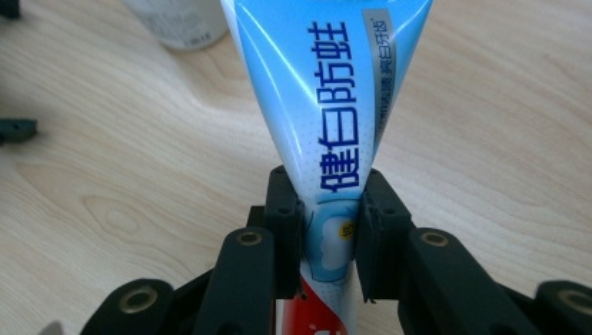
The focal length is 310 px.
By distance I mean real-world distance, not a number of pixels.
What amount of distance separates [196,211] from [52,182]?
0.345 feet

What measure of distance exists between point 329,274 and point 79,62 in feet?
0.796

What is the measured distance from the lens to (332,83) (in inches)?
2.83

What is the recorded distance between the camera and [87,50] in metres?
0.228

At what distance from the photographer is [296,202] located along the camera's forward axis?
8.2 centimetres

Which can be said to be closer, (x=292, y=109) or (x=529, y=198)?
(x=292, y=109)

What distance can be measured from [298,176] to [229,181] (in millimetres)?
133

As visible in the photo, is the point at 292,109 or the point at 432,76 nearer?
the point at 292,109

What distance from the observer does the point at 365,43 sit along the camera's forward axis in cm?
7.2

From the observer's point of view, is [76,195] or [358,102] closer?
[358,102]

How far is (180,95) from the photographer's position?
0.711ft

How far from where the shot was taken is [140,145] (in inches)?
8.37

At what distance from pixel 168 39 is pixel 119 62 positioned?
51 mm

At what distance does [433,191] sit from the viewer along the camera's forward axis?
0.197 m

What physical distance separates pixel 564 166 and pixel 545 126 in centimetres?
2.8

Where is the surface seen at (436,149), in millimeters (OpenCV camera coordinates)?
(91, -12, 201)

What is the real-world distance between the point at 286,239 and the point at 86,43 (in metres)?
0.242

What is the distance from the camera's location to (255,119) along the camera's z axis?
0.211m

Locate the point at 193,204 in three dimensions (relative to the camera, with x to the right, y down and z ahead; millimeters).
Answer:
(-67, 24, 204)

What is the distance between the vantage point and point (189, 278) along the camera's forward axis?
0.197m

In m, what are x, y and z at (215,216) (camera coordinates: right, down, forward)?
(-0.052, 0.032, 0.202)
